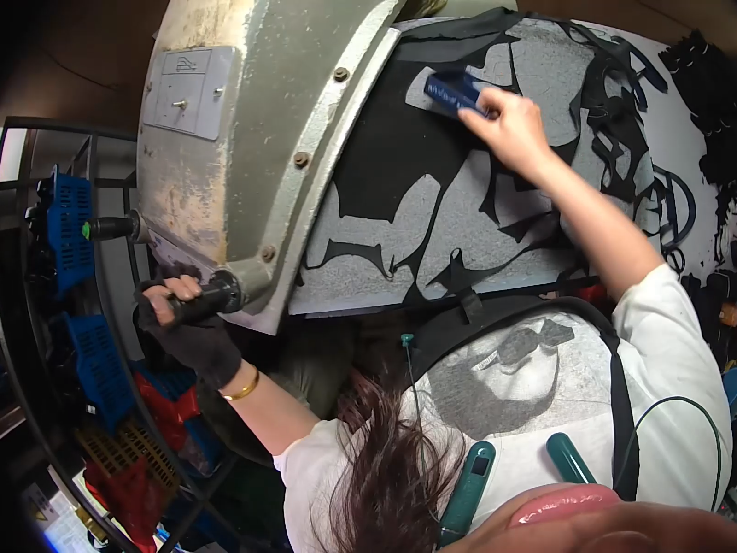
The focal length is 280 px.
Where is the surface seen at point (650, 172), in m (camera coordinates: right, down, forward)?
(0.515, -0.198, 0.299)

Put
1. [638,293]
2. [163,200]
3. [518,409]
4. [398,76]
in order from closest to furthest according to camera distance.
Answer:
[518,409]
[638,293]
[163,200]
[398,76]

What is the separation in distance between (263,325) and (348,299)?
14.6cm

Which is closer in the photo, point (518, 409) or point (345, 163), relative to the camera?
point (518, 409)

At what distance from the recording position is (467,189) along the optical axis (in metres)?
0.388

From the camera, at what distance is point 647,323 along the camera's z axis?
17.2 cm

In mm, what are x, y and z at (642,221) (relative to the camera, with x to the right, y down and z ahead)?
(485, -100, 320)

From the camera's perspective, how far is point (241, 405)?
12.07 inches

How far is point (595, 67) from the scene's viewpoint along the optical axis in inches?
10.33

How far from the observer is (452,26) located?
0.317 m

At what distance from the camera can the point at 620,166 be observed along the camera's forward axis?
1.034 feet

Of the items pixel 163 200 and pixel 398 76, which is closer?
pixel 163 200

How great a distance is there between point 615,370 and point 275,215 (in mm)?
416

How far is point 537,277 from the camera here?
38.4 centimetres

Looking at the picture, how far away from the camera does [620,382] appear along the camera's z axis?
143mm

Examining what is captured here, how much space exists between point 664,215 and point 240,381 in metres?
0.977

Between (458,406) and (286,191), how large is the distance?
12.64 inches

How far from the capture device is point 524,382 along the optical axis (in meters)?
0.188

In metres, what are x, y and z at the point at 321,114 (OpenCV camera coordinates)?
(-0.067, -0.211, 0.327)

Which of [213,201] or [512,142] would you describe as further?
[213,201]

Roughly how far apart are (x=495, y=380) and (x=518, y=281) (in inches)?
9.41

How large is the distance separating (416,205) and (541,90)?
0.299 m

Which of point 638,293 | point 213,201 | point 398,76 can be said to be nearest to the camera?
point 638,293
